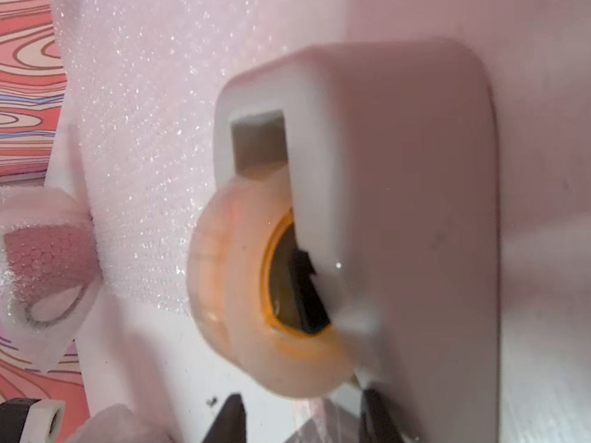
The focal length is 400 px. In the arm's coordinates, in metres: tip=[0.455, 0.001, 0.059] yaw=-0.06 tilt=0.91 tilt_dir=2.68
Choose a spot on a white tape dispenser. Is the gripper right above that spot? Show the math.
White tape dispenser: pixel (422, 201)
Where the gripper would land: (347, 393)
Gap right in the picture ≈ 0.016 m
Gap up in the picture ≈ 0.048 m
Picture right, in the arm's axes = (cos(yaw), sin(yaw)) = (cos(-0.06), sin(-0.06)) = (0.998, -0.060)
Picture up, in the arm's axes = (-sin(yaw), cos(yaw)) = (0.060, 0.998)
Move = gap right × picture right + gap up × picture up = 0.016 × (0.998, -0.060) + 0.048 × (0.060, 0.998) = (0.019, 0.047) m
Goal = tip + move = (0.455, 0.001) + (0.019, 0.047) = (0.474, 0.048) m
Distance to move = √(0.019² + 0.047²) = 0.051 m
Lined up (within 0.02 m)? 0.051 ≥ 0.02, so no
